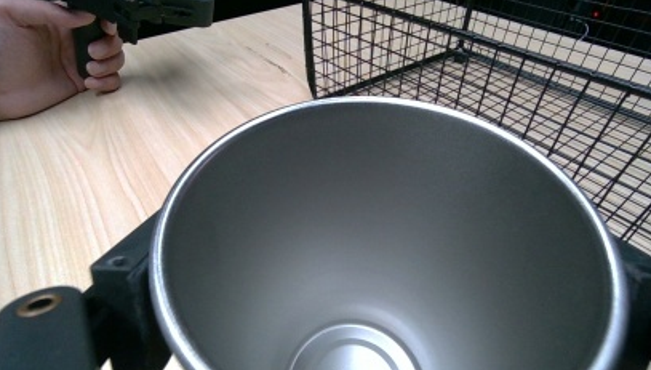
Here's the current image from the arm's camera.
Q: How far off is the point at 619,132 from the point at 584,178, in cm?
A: About 8.3 centimeters
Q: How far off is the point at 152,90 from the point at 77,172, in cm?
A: About 12.3 centimeters
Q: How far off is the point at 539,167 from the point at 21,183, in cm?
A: About 30.9 centimeters
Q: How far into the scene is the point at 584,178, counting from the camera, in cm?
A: About 23.6 centimeters
